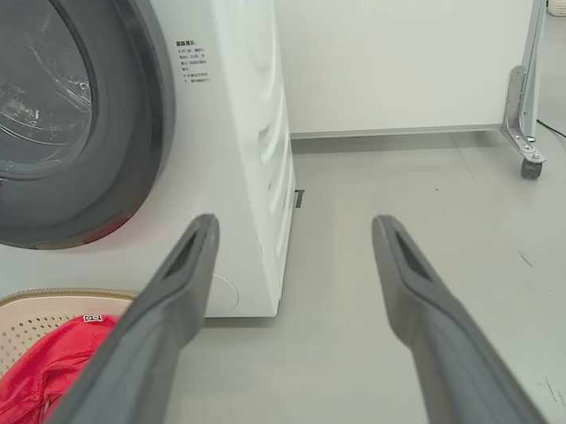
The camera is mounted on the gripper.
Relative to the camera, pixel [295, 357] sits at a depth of 59.3 cm.
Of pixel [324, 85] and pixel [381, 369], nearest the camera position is pixel [381, 369].
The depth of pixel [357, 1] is 86.1 cm.
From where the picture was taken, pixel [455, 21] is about 86.7 cm away.
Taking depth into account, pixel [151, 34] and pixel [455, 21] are 76.5 cm apart.
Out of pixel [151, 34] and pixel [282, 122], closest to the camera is pixel [151, 34].
